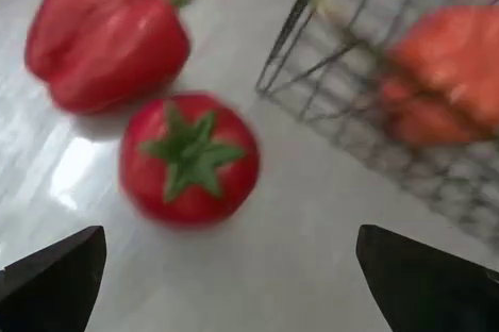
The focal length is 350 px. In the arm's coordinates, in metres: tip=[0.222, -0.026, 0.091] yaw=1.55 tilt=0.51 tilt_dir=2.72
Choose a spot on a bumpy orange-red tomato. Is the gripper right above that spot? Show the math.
Bumpy orange-red tomato: pixel (465, 50)
Spot straight below the gripper: (182, 234)
Error right in the picture: about 0.159 m
Error up in the picture: about 0.106 m
Picture right, in the arm's axes = (cos(yaw), sin(yaw)) = (cos(1.55), sin(1.55)) = (0.021, 1.000)
Picture up, in the arm's axes = (-sin(yaw), cos(yaw)) = (-1.000, 0.021)
Move = error right * picture right + error up * picture up = 0.159 * (0.021, 1.000) + 0.106 * (-1.000, 0.021) = (-0.103, 0.161) m
New position = tip + move = (0.222, -0.026) + (-0.103, 0.161) = (0.119, 0.135) m
Distance to move = sqrt((-0.103)^2 + 0.161^2) = 0.191 m
Lined up (within 0.02 m)? 0.191 >= 0.02, so no
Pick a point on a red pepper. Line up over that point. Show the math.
Red pepper: pixel (107, 42)
Spot straight below the gripper: (182, 234)
Error right in the picture: about -0.042 m
Error up in the picture: about 0.083 m
Picture right, in the arm's axes = (cos(yaw), sin(yaw)) = (cos(1.55), sin(1.55)) = (0.021, 1.000)
Picture up, in the arm's axes = (-sin(yaw), cos(yaw)) = (-1.000, 0.021)
Move = error right * picture right + error up * picture up = -0.042 * (0.021, 1.000) + 0.083 * (-1.000, 0.021) = (-0.084, -0.040) m
New position = tip + move = (0.222, -0.026) + (-0.084, -0.040) = (0.138, -0.066) m
Distance to move = sqrt((-0.084)^2 + (-0.040)^2) = 0.093 m
Already lined up (within 0.02 m)? 0.093 >= 0.02, so no
